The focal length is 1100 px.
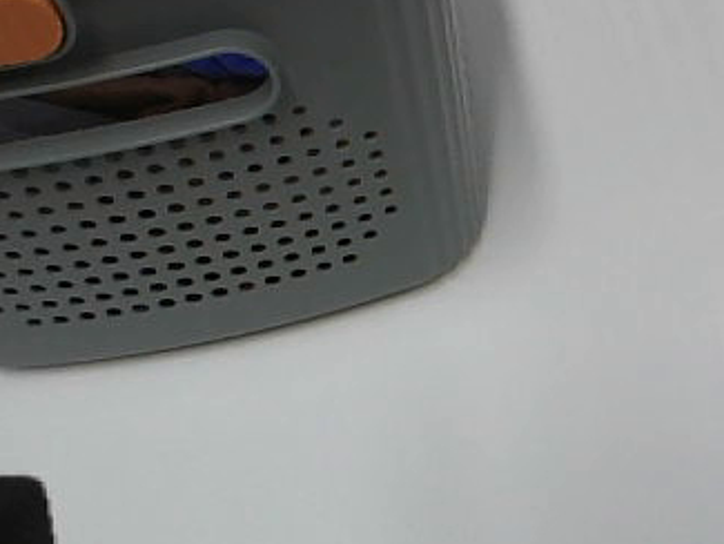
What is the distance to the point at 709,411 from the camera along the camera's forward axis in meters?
0.395

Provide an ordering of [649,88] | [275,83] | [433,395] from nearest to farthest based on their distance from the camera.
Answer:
[275,83]
[433,395]
[649,88]

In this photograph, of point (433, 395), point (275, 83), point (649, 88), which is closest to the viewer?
point (275, 83)

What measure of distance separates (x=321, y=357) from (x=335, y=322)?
18 mm

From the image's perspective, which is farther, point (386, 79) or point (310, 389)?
point (310, 389)

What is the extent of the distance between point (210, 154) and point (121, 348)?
114 millimetres

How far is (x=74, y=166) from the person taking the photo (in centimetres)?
36.9

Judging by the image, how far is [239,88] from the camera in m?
0.363

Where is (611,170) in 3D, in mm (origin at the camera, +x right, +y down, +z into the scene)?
(110, -45, 478)

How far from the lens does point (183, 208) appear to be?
1.284 feet

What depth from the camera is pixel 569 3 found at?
554mm

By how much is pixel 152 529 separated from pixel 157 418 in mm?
48

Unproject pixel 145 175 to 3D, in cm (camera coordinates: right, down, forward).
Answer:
(-7.1, -3.2, 37.7)

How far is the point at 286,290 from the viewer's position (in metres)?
0.434

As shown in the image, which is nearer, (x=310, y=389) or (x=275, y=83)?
(x=275, y=83)

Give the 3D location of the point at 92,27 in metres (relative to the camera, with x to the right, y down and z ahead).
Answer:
(-0.075, -0.069, 0.323)

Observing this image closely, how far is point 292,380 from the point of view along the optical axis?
442 mm

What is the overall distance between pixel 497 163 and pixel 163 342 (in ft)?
0.541

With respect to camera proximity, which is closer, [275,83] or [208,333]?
[275,83]

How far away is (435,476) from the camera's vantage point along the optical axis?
402mm

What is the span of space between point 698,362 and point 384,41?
0.172m

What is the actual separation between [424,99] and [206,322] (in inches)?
5.14

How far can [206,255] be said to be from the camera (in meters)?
0.411
